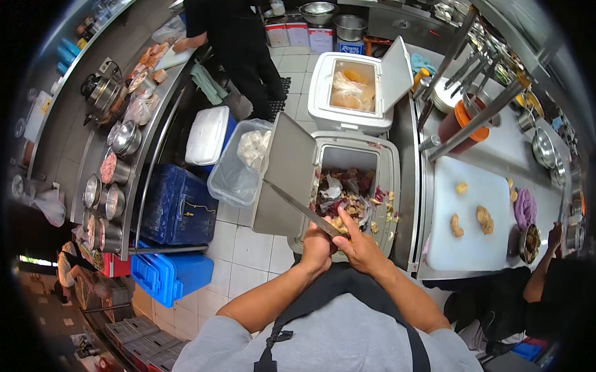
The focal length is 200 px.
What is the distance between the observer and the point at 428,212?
478 millimetres

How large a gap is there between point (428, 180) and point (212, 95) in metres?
1.32

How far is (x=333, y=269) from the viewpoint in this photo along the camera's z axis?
38.7 centimetres

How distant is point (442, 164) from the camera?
0.48 metres

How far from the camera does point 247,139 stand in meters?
1.23

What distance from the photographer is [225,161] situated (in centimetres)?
128.6

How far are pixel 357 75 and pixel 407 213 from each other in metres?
0.88

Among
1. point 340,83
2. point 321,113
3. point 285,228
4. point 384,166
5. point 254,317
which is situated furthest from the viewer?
point 340,83

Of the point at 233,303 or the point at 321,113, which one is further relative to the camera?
the point at 321,113

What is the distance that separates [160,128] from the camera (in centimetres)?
80.4

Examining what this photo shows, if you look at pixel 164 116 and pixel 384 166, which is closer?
pixel 384 166

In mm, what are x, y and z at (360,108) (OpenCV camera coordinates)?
(338, -425, 956)

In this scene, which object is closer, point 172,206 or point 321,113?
point 321,113

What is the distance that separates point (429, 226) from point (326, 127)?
0.57 m

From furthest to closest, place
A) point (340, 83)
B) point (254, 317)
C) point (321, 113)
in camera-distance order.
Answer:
point (340, 83)
point (321, 113)
point (254, 317)

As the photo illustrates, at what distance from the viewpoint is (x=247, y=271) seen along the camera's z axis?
1.34 metres

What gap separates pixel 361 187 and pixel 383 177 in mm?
281

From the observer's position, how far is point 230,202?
1.17 m

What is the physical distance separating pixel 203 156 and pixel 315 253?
1.14 m

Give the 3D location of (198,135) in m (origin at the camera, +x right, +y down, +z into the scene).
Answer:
(-0.722, -0.367, 1.243)

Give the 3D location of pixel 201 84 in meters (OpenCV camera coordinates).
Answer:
(-0.642, -0.675, 1.038)

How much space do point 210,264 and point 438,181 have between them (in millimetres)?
1520

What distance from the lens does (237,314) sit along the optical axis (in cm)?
31.7
